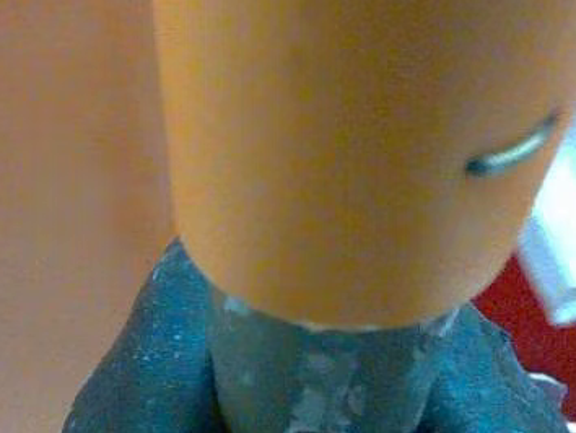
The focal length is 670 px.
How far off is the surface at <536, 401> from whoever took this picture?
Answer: 0.06 m
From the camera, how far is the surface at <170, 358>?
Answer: 0.06 m
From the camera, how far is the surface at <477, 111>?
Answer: 0.05 m
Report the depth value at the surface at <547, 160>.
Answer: 0.06 m
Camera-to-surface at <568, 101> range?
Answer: 0.05 m
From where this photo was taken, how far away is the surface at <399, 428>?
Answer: 0.06 m
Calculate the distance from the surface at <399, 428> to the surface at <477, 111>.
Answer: 0.03 m
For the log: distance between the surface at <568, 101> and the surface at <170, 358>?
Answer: 0.04 m
